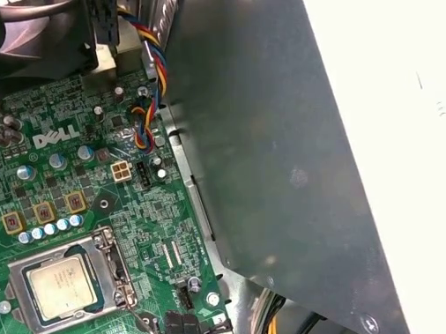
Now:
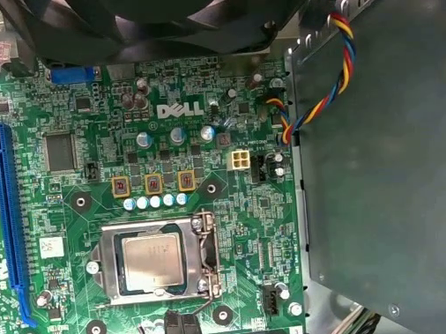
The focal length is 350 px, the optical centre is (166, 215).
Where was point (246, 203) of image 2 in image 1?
[141, 209]
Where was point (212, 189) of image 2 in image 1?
[105, 204]
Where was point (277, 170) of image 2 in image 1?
[159, 172]
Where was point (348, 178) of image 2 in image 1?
[215, 166]
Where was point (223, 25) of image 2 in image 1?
[45, 55]
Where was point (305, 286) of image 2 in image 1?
[219, 275]
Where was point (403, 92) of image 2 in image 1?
[216, 82]
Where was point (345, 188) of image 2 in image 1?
[216, 176]
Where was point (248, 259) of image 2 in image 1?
[156, 262]
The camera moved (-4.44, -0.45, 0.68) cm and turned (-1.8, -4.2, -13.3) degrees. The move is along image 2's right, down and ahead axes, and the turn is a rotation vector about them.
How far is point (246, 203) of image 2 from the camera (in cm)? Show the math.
In image 1: (141, 209)
Lens distortion: small
Without the rotation = (141, 209) rotated by (1.8, 4.2, 13.3) degrees = (170, 195)
Shift in x = 170 - 246 = -76 px
Pixels from centre = 170 - 166 = 4 px
Depth = (focal length * move right - pixels from centre * move ahead) / shift = (350 * (-4.44) - 4 * 0.68) / (-76) = (-1554 - 2.72) / (-76) = -1556.72 / (-76) = 20.5 cm
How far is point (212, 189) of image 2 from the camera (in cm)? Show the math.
In image 1: (105, 204)
Lens distortion: small
Without the rotation = (105, 204) rotated by (1.8, 4.2, 13.3) degrees = (136, 183)
Shift in x = 136 - 212 = -76 px
Pixels from centre = 136 - 166 = -30 px
Depth = (focal length * move right - pixels from centre * move ahead) / shift = (350 * (-4.44) - (-30) * 0.68) / (-76) = (-1554 - (-20.4)) / (-76) = -1533.6 / (-76) = 20.2 cm
